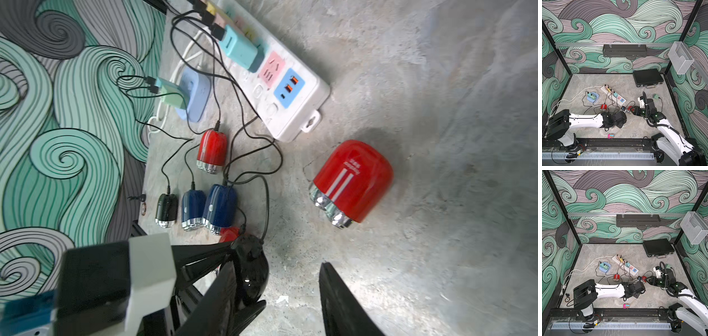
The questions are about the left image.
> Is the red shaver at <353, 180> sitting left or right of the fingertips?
right
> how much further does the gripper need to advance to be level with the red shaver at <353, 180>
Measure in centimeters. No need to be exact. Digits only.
7
